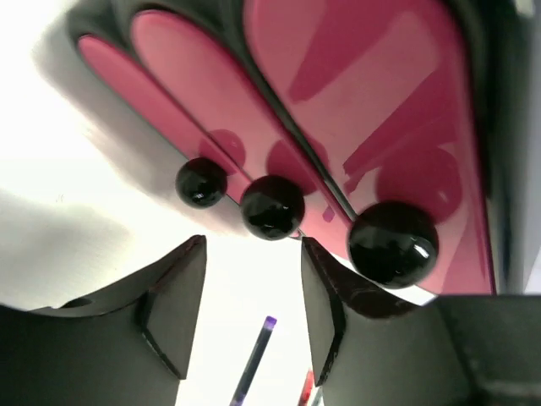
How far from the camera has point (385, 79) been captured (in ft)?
0.23

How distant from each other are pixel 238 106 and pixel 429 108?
0.06 metres

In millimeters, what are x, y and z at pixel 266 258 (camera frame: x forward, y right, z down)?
(307, 2, 48)

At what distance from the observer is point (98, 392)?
62mm

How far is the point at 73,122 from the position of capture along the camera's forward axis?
0.571ft

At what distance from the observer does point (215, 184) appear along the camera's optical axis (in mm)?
192

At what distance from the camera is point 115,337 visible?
0.06 meters

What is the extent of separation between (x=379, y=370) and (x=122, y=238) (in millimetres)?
186

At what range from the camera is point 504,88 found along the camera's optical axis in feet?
0.20

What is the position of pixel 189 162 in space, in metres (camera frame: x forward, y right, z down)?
(0.193, -0.043, -0.025)

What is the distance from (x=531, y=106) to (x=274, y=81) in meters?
0.06

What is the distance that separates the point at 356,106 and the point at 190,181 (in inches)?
4.88

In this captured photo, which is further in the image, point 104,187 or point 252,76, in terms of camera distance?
point 104,187

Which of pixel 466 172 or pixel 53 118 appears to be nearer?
pixel 466 172

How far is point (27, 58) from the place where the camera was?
0.15m

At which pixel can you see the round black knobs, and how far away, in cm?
[272, 205], 14.2 cm

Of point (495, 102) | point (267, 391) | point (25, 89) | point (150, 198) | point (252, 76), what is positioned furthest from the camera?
point (267, 391)

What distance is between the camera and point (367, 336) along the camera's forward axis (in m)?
0.05
